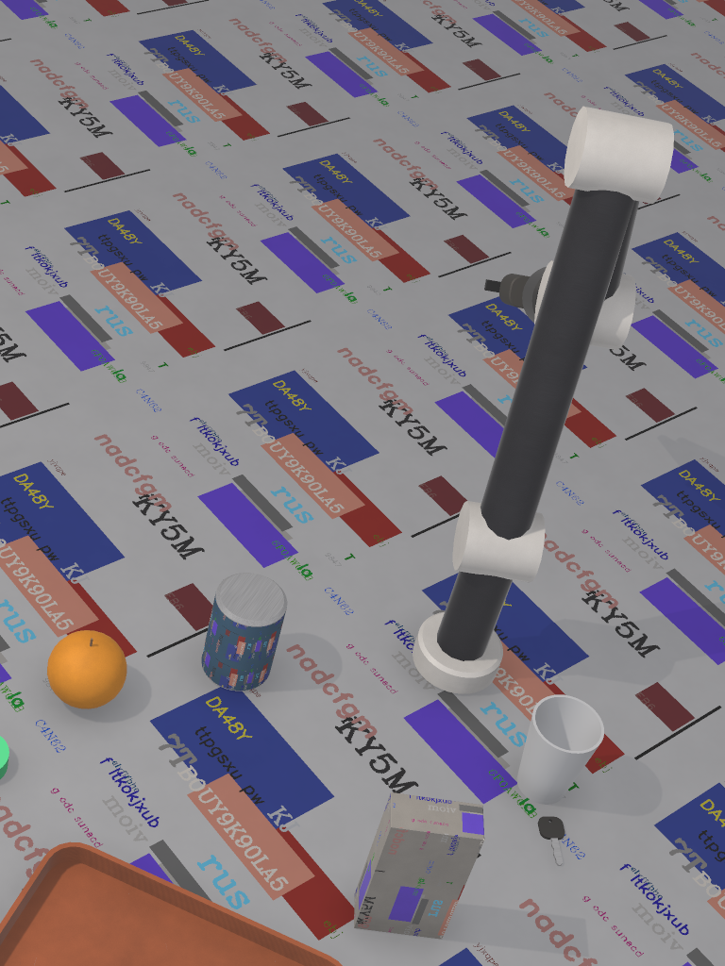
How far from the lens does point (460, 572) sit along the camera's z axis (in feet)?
5.979

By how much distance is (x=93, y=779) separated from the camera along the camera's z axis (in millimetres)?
1706

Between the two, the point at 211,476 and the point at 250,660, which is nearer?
the point at 250,660

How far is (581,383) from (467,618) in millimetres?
603

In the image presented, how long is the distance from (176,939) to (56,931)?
0.356 ft

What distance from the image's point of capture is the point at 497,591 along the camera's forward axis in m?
1.804

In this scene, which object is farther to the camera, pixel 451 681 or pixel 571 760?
pixel 451 681

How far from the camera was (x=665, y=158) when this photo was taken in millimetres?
1525

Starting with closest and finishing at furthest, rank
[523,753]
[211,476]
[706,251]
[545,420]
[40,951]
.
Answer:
1. [40,951]
2. [545,420]
3. [523,753]
4. [211,476]
5. [706,251]

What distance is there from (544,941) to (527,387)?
533 millimetres

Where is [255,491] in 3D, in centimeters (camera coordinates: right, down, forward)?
(-12.6, 1.1, 205.1)

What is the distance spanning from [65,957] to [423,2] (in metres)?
1.983

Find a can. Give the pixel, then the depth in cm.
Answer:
(244, 631), 175.8 cm

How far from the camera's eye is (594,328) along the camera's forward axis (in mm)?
1638

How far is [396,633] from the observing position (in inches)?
76.07

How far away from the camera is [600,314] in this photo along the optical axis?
1636mm

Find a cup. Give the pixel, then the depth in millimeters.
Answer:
(549,761), 1744 millimeters

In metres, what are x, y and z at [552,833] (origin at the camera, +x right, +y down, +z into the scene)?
(0.193, 0.356, 1.770)

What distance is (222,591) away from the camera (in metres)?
1.772
